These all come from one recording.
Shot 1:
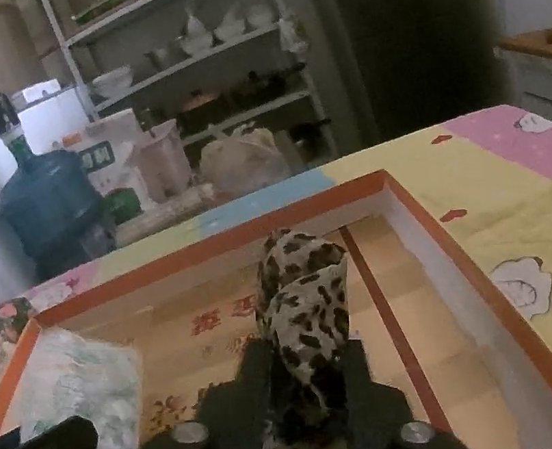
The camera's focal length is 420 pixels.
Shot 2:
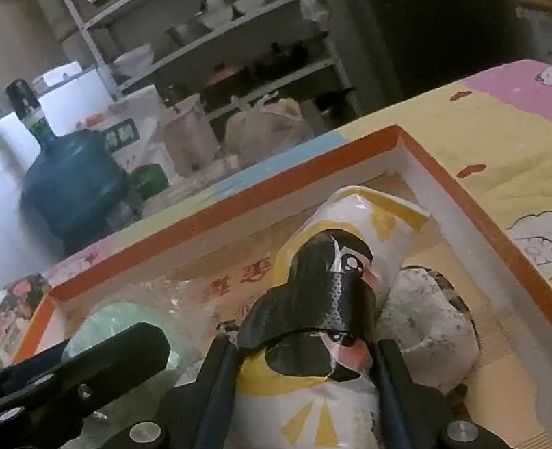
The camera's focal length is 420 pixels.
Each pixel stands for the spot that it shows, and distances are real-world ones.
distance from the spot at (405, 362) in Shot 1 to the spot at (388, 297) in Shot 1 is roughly 5cm
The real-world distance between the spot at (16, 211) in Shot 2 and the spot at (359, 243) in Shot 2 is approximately 109cm.
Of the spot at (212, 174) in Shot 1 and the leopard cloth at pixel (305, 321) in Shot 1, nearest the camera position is the leopard cloth at pixel (305, 321) in Shot 1.
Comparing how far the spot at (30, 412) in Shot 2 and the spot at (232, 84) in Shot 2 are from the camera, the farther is the spot at (232, 84) in Shot 2.
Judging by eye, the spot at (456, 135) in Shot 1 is 37cm from the camera.
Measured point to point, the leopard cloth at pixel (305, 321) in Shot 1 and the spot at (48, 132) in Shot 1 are 158cm apart.
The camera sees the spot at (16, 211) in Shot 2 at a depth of 95cm.
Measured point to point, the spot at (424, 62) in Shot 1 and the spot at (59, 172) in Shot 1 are 152cm apart.
